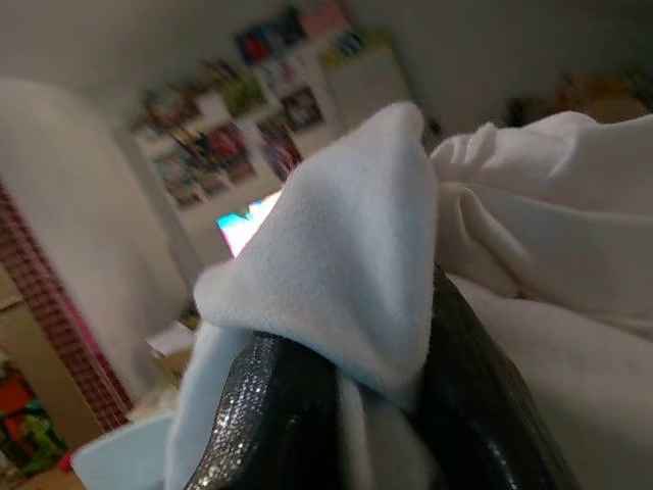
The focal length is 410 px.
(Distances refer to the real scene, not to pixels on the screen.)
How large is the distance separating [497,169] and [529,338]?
0.182 feet

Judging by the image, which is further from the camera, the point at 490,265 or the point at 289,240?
the point at 490,265

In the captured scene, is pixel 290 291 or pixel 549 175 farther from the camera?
pixel 549 175

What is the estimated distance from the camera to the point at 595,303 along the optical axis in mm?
99

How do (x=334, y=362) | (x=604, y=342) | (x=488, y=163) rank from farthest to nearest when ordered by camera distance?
(x=488, y=163)
(x=604, y=342)
(x=334, y=362)

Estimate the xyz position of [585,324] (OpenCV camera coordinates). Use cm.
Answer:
(5.5, 1.8, 8.7)

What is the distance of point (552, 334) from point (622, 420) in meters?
0.018

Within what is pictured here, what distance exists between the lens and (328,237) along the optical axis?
0.070m

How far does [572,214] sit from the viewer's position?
0.100m

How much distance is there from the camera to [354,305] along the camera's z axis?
0.063 meters

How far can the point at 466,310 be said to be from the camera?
66mm

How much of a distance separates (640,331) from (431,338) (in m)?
0.063

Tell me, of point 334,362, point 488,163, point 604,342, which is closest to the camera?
point 334,362

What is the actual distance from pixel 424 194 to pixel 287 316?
0.103 feet

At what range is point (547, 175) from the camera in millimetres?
108

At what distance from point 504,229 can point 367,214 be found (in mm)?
48

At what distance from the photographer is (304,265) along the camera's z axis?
0.067 meters

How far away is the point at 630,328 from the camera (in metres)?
0.094

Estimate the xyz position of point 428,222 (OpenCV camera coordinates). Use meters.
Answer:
(0.017, -0.003, 0.068)

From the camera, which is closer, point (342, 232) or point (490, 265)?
point (342, 232)

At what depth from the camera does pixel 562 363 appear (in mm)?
79

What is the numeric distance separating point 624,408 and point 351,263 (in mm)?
56

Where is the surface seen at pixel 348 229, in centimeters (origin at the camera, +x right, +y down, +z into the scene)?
(0.4, -0.2, 7.0)
